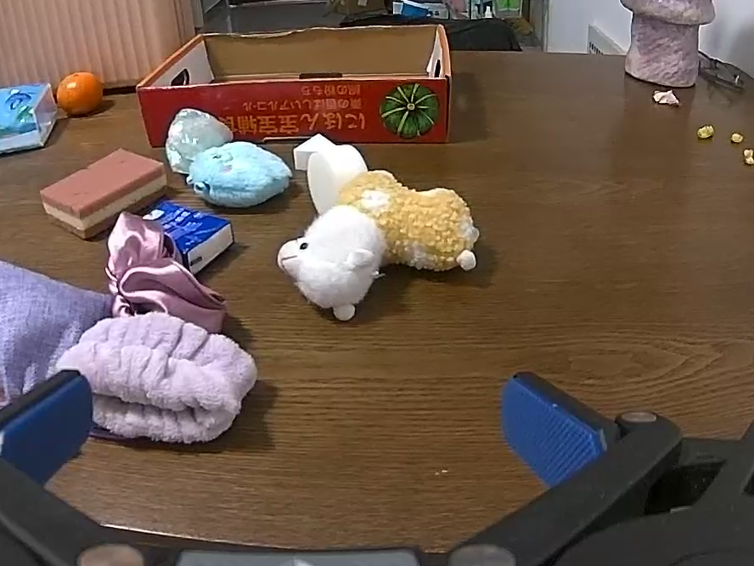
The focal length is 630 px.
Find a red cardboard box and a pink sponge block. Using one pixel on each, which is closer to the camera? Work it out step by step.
Red cardboard box: at (375, 83), depth ≈ 61.0 cm
Pink sponge block: at (116, 183), depth ≈ 54.9 cm
Comparison: 54.9 < 61.0
Answer: pink sponge block
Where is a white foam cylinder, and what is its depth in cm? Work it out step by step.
Position in the image: (333, 164)
Opposite edges: (310, 193), (353, 147)
Size in the image = √((353 − 310)² + (193 − 147)²) = 63 px
True size ≈ 5.2 cm
Depth = focal length × true size / size in the image = 630 × 5.2 / 63 = 52.0 cm
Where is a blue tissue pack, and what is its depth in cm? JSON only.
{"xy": [201, 237], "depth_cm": 47.1}
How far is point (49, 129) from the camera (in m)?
0.765
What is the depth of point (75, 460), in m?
0.326
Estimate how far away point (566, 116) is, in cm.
67.6
